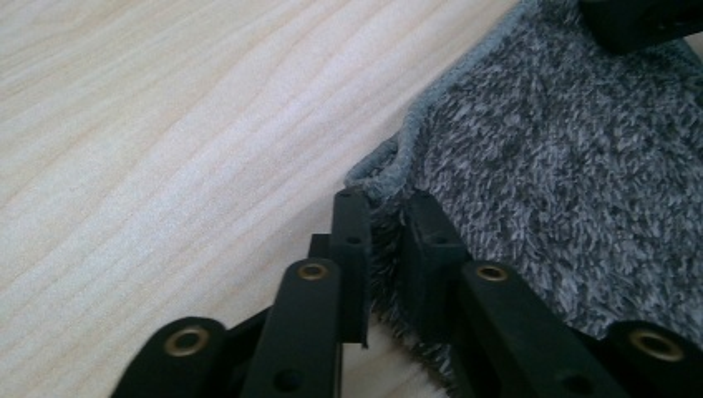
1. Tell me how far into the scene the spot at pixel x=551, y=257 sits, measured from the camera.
Approximately 3.7 in
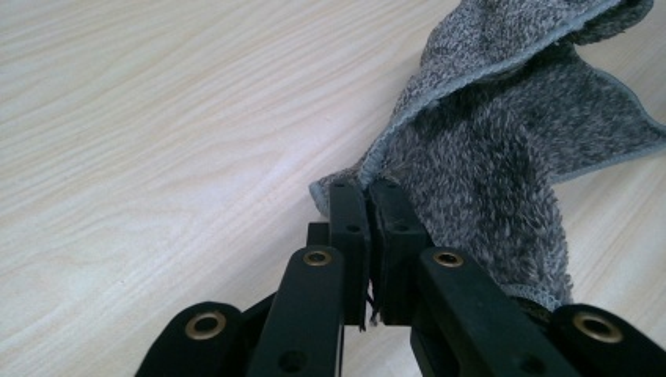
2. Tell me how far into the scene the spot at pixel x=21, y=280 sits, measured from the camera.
Approximately 6.2 in
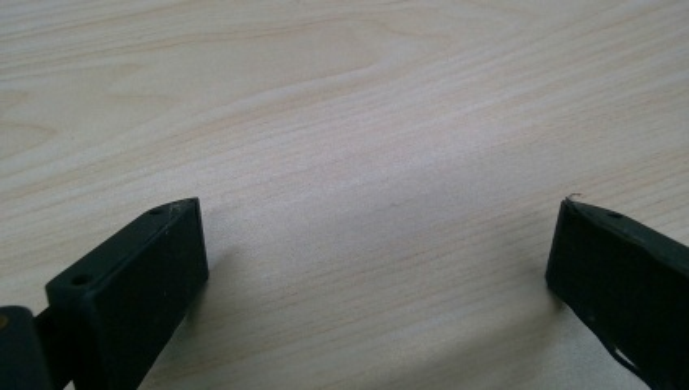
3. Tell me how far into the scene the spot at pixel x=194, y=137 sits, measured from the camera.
Approximately 4.7 in
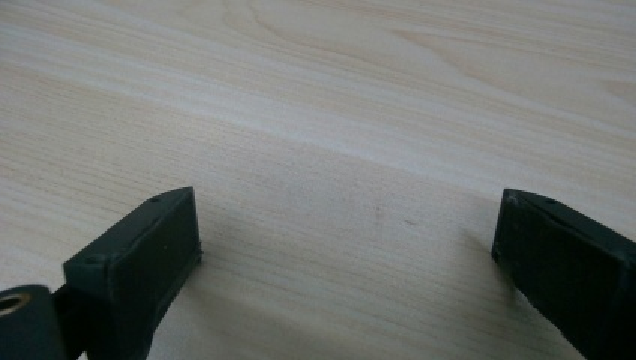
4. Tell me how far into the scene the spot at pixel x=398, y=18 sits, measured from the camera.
Approximately 5.9 in
